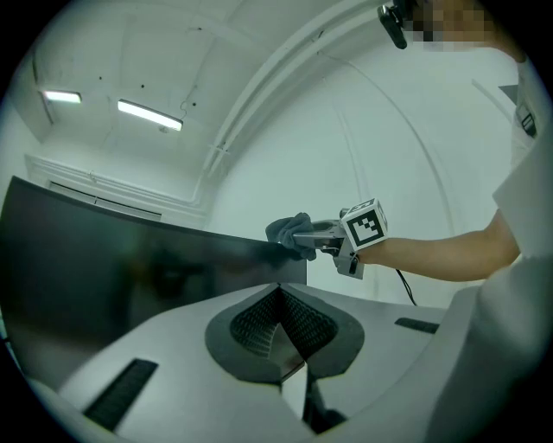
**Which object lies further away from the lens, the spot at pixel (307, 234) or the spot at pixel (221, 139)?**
The spot at pixel (221, 139)

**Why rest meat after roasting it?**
Resting helps the meat hold on to its juices when it's cut.

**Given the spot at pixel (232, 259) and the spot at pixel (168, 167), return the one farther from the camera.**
The spot at pixel (168, 167)

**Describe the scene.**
A person's arm reaches in from the right with a hand-held gripper that carries a white cube with a black-and-white square marker. The gripper holds a bunched dark cloth against the top edge of a wide, dark, glossy panel that looks like a screen. Behind it are plain pale walls and a ceiling with two lit strip lights, and the camera's own gripper jaws are at the bottom.

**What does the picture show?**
It shows a person using a hand-held gripper to hold a dark cloth at the edge of a large, dark, screen-like panel in a white room.

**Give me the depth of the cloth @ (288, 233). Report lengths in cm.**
Approx. 29.3 cm

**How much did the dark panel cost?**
The photo can't tell that.

